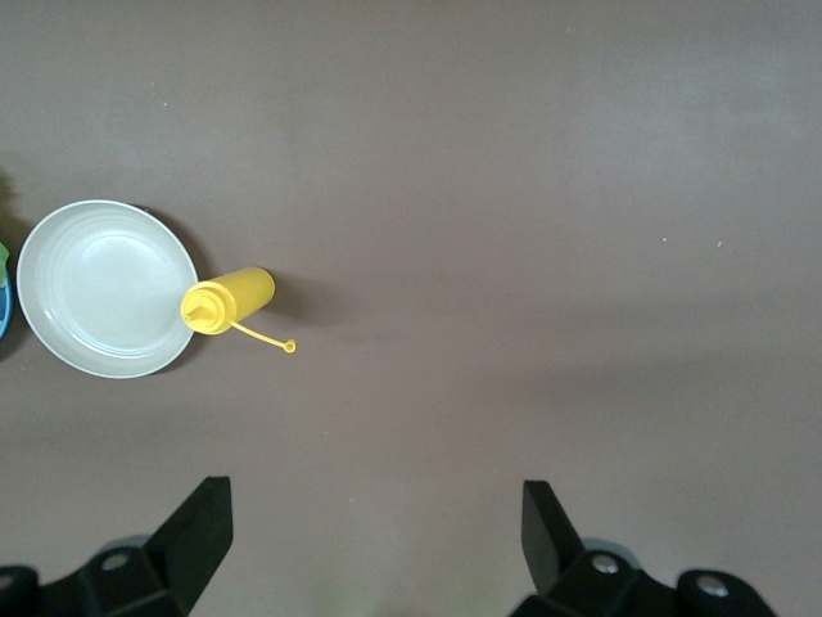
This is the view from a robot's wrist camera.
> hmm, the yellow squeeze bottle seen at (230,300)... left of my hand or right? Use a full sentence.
To bring the tool in line with the yellow squeeze bottle seen at (230,300), nudge it left.
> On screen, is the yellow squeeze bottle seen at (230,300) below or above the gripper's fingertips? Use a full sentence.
In the shot, the yellow squeeze bottle seen at (230,300) is above the gripper's fingertips.
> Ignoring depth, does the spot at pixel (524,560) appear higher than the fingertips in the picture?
No.
